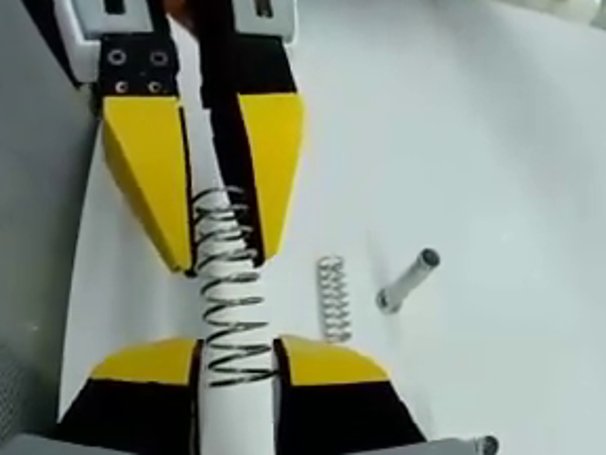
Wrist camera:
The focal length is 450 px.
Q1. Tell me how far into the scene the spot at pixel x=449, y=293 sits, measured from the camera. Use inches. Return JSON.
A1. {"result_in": 11.3}

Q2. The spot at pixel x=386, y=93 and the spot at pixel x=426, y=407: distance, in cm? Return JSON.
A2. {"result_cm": 26.8}

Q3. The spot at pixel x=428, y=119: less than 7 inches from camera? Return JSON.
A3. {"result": false}

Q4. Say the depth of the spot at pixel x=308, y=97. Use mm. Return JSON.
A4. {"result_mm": 363}

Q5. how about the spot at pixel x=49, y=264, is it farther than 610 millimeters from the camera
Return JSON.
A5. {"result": false}

